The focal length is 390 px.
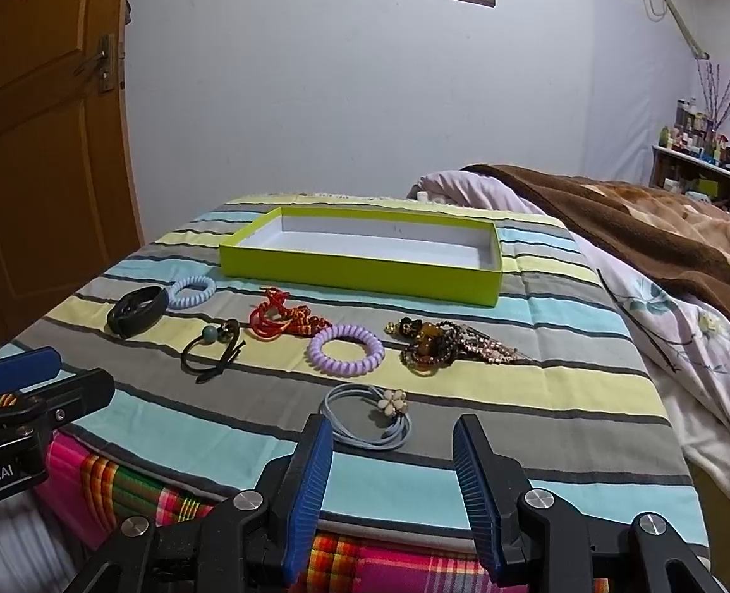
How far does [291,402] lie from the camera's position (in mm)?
227

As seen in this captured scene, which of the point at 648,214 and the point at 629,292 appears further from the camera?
the point at 648,214

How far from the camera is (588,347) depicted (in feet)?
0.896

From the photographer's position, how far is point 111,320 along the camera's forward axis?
11.53 inches

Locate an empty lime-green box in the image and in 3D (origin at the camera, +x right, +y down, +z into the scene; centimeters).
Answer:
(360, 279), at (-0.4, -1.6, 35.2)

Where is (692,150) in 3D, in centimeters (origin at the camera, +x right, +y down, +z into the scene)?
(201.4, -98.2, 166.5)

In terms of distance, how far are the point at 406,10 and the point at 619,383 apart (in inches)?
61.51

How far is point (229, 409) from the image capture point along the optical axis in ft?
0.727

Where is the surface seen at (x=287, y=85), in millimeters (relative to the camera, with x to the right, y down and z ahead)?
(-296, -792, 1288)

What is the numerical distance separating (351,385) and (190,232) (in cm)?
41.0

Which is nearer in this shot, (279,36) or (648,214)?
(648,214)

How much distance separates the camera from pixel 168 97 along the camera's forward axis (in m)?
1.189

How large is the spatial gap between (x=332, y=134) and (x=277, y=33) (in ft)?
1.547

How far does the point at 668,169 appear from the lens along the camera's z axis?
5.959ft

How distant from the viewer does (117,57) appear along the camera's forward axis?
31.20 inches

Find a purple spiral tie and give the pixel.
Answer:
(344, 370)

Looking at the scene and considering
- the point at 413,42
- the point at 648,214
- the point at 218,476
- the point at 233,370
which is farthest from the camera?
the point at 413,42

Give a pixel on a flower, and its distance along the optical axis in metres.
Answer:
(393,402), 0.210 metres

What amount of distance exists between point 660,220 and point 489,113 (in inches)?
40.08

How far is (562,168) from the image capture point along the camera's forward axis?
173.0cm
